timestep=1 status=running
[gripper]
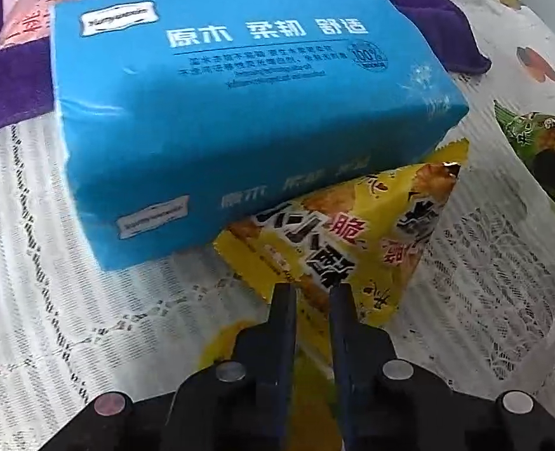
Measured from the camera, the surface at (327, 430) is 12.5 cm away.
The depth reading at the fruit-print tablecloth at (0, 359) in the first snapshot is 10.8 cm.
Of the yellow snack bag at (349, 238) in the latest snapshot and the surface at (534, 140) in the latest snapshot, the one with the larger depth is the surface at (534, 140) in the latest snapshot.
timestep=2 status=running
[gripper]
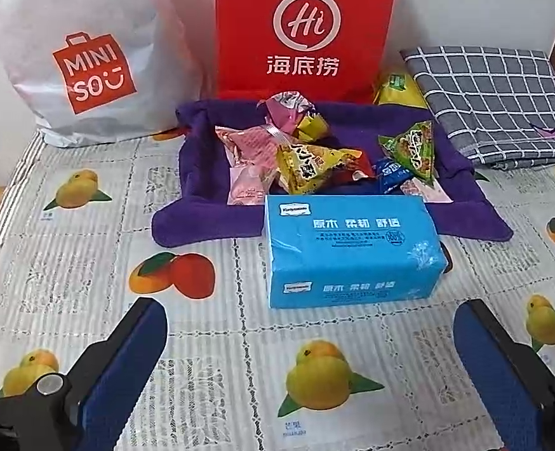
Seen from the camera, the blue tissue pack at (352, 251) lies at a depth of 31.4 cm.
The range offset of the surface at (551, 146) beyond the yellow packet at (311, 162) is 11.2 cm.
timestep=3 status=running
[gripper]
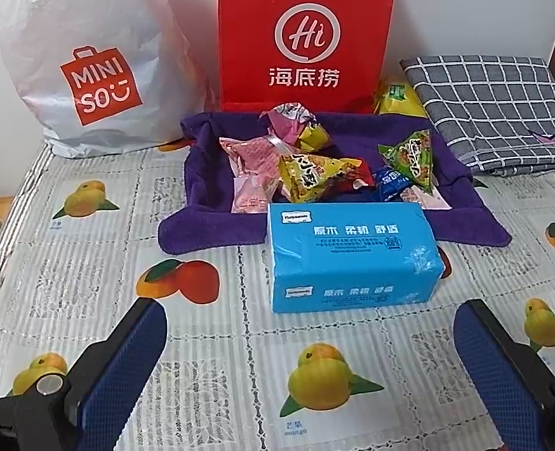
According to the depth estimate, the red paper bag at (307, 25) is 44.4 cm from the camera.
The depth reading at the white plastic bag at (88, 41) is 37.8 cm.
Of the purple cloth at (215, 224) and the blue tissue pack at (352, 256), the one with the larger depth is the purple cloth.
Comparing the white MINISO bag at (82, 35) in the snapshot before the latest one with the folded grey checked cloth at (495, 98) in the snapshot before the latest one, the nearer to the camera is the white MINISO bag.
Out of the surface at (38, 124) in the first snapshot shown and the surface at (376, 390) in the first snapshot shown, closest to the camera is the surface at (376, 390) in the first snapshot shown.
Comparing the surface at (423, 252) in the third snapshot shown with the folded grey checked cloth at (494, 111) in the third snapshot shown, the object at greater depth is the folded grey checked cloth at (494, 111) in the third snapshot shown.
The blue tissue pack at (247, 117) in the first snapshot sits 10.6 cm from the camera.
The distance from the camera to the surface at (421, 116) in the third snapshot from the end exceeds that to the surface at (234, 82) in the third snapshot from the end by 2.4 cm.
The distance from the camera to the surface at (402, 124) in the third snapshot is 54.3 cm.
